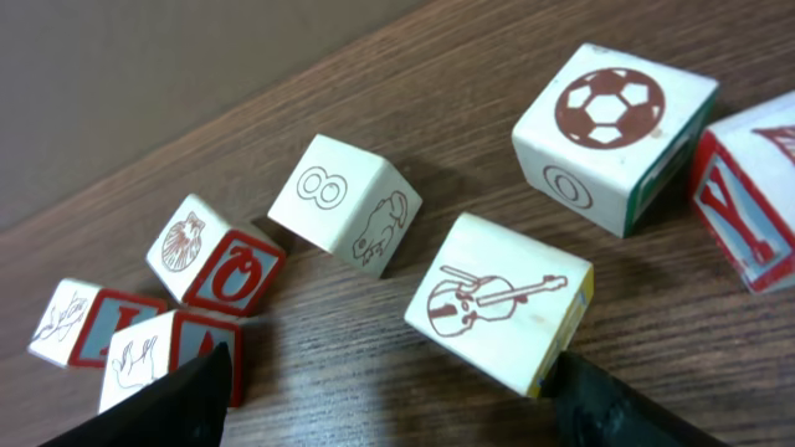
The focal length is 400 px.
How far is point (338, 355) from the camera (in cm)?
13.1
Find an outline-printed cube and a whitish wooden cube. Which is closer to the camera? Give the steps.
Outline-printed cube: pixel (92, 311), depth ≈ 15.0 cm
Whitish wooden cube: pixel (609, 128), depth ≈ 8.9 cm
Compare the depths: 8.9 < 15.0
Closer to the camera: whitish wooden cube
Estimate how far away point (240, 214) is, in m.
0.178
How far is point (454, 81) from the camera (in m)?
0.155
